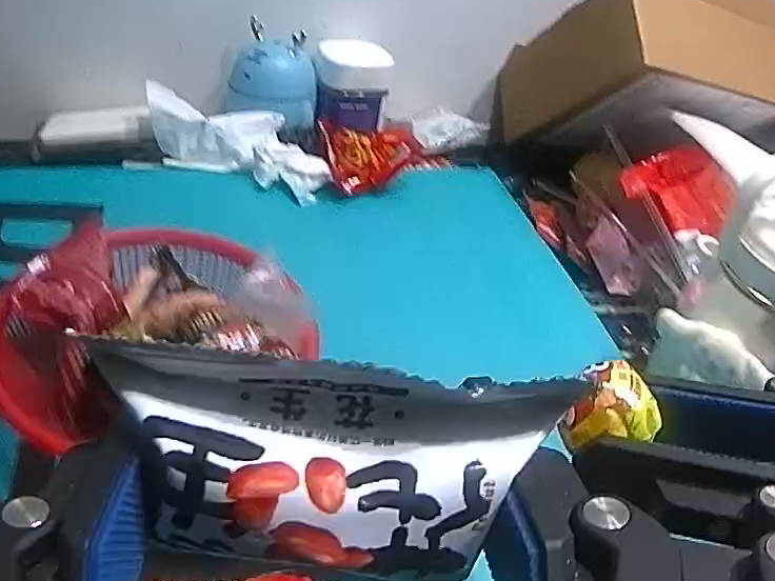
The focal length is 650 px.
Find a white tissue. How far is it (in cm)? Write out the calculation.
Location: (192, 139)
Opposite edges: (150, 115), (328, 170)
Apparent size = √((328 − 150)² + (170 − 115)²) = 186 px
Actual size ≈ 16.6 cm
Depth = focal length × actual size / apparent size = 650 × 16.6 / 186 = 58.0 cm
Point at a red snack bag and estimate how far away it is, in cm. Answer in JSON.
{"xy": [361, 158], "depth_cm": 56.9}
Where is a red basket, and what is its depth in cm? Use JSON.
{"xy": [10, 376], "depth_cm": 30.4}
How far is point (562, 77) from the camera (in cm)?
56.1
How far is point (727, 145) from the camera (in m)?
0.45
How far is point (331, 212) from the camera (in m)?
0.54
